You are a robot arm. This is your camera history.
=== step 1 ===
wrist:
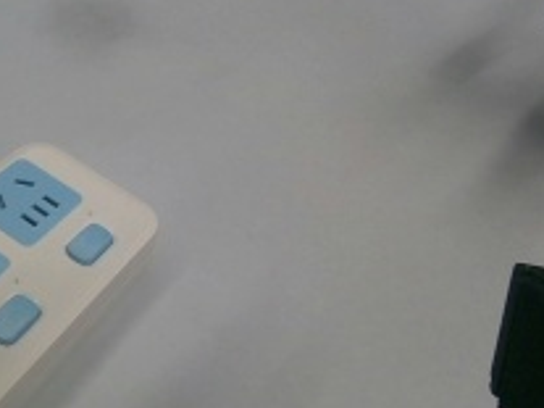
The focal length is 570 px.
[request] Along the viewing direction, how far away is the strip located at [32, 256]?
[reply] about 196 millimeters
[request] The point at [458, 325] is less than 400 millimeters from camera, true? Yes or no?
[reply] yes
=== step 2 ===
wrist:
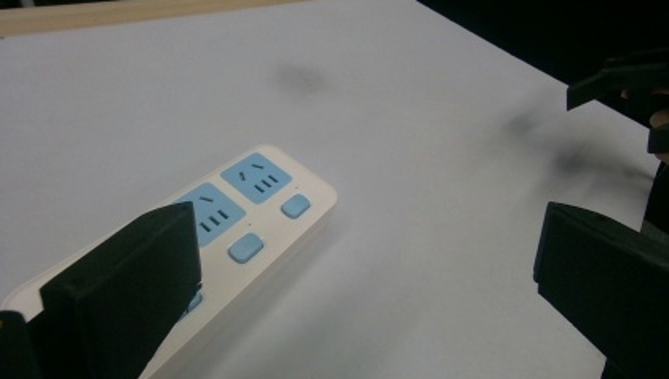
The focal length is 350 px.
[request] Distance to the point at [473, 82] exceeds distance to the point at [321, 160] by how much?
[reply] about 175 millimeters
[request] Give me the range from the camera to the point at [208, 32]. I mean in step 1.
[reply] about 375 millimeters
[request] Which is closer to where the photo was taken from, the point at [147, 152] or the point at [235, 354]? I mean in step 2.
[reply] the point at [235, 354]
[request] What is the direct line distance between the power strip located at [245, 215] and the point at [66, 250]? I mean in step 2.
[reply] about 100 millimeters
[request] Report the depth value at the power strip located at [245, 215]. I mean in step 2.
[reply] about 199 millimeters
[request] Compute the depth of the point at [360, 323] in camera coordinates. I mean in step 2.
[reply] about 203 millimeters
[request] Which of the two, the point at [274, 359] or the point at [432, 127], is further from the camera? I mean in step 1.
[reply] the point at [432, 127]
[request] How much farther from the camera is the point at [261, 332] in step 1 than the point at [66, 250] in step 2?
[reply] 51 millimeters
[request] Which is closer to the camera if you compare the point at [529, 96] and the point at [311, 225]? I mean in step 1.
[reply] the point at [311, 225]
